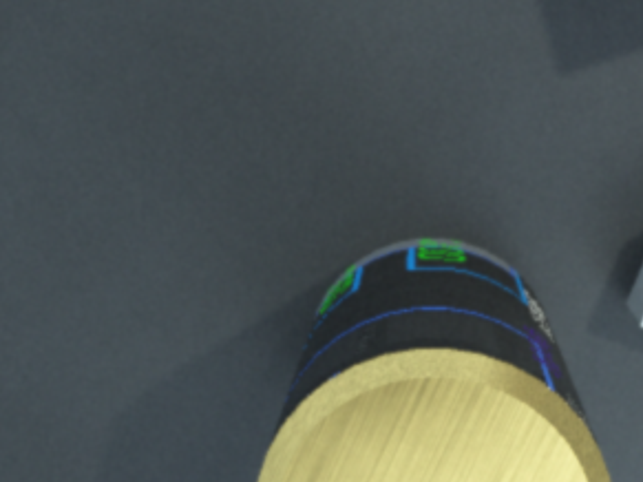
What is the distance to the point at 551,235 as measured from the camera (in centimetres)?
34.3

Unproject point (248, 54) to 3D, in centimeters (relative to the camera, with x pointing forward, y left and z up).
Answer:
(34.1, 1.9, 4.9)

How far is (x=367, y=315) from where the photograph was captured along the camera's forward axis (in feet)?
0.88

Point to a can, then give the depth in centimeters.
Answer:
(434,472), 22.9 centimeters

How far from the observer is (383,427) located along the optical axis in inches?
8.99

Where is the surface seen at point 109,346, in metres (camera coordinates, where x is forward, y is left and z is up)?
(0.357, 0.058, -0.029)

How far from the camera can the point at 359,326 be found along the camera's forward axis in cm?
26.2

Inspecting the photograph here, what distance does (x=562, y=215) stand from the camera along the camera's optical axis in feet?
1.12

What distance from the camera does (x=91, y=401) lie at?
36.1 centimetres

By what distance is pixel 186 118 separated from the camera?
345 mm

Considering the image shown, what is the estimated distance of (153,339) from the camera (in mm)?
356
